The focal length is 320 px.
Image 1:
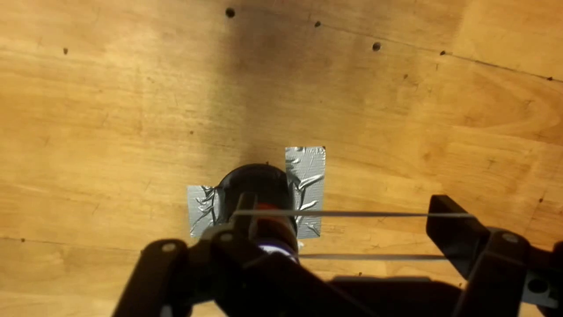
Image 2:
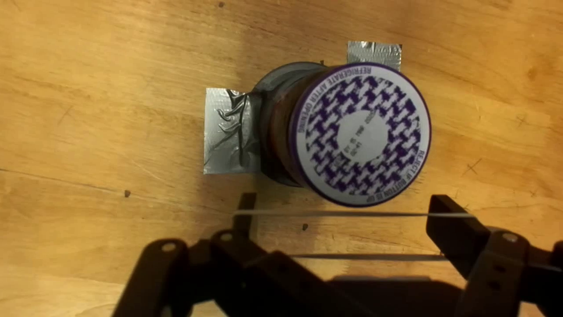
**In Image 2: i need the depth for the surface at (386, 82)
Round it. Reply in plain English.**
15 centimeters from the camera.

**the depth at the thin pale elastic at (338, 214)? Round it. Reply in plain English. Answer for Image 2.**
That's 29 centimeters.

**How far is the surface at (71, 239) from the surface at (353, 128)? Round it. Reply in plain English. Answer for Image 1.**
Roughly 37 centimeters in a straight line.

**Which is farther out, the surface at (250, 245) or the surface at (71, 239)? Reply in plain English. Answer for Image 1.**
The surface at (71, 239) is deeper.

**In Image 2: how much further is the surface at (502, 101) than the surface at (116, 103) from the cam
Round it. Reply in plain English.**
4 centimeters farther.

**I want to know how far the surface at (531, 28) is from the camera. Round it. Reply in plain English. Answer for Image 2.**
That's 29 centimeters.

